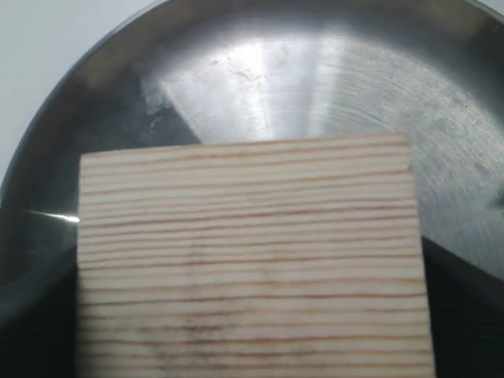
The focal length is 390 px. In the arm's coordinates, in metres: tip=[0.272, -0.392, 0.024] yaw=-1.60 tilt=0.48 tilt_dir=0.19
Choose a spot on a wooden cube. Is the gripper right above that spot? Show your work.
Wooden cube: at (252, 261)
Going straight down, the gripper lands at: (256, 274)
Offset right in the image ~ 0.004 m
Offset up in the image ~ 0.008 m
Image right, in the arm's axes = (cos(yaw), sin(yaw)) = (cos(-1.60), sin(-1.60)) = (-0.029, -1.000)
Image up, in the arm's axes = (-sin(yaw), cos(yaw)) = (1.000, -0.029)
Move = offset right * image right + offset up * image up = 0.004 * (-0.029, -1.000) + 0.008 * (1.000, -0.029) = (0.008, -0.004) m
Target = tip + move = (0.272, -0.392) + (0.008, -0.004) = (0.280, -0.396) m
Distance to move = sqrt(0.008**2 + (-0.004)**2) = 0.009 m
Lined up (within 0.02 m)? 0.009 < 0.02, so yes
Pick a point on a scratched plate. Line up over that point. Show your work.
Scratched plate: at (315, 79)
Going straight down, the gripper lands at: (256, 274)
Offset right in the image ~ 0.023 m
Offset up in the image ~ 0.078 m
Image right, in the arm's axes = (cos(yaw), sin(yaw)) = (cos(-1.60), sin(-1.60)) = (-0.029, -1.000)
Image up, in the arm's axes = (-sin(yaw), cos(yaw)) = (1.000, -0.029)
Move = offset right * image right + offset up * image up = 0.023 * (-0.029, -1.000) + 0.078 * (1.000, -0.029) = (0.077, -0.025) m
Target = tip + move = (0.272, -0.392) + (0.077, -0.025) = (0.349, -0.417) m
Distance to move = sqrt(0.077**2 + (-0.025)**2) = 0.081 m
Lined up before moving (within 0.02 m)? 0.081 >= 0.02, so no
